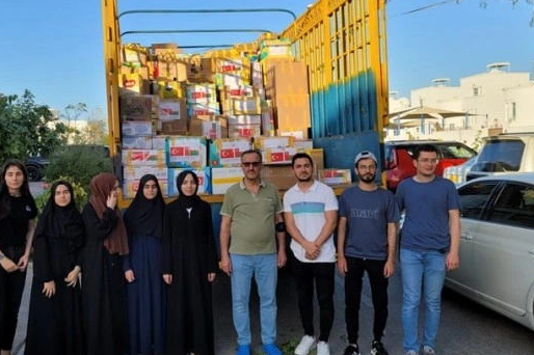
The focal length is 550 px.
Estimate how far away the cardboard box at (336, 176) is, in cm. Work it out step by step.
Endpoints: (321, 177), (351, 177)
Real size ≈ 29.3 cm
Size in pixels = 351 - 321 = 30 px
Distance = focal length × real size / size in pixels = 550 × 29.3 / 30 = 537.2 cm
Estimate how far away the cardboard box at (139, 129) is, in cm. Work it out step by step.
Endpoints: (121, 129), (153, 129)
Real size ≈ 30.9 cm
Size in pixels = 153 - 121 = 32 px
Distance = focal length × real size / size in pixels = 550 × 30.9 / 32 = 531.1 cm
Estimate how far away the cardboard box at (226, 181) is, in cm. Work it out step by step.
Endpoints: (210, 177), (243, 177)
Real size ≈ 29.3 cm
Size in pixels = 243 - 210 = 33 px
Distance = focal length × real size / size in pixels = 550 × 29.3 / 33 = 488.3 cm
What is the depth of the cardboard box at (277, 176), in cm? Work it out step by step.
Endpoints: (263, 177), (295, 177)
Real size ≈ 30.6 cm
Size in pixels = 295 - 263 = 32 px
Distance = focal length × real size / size in pixels = 550 × 30.6 / 32 = 525.9 cm
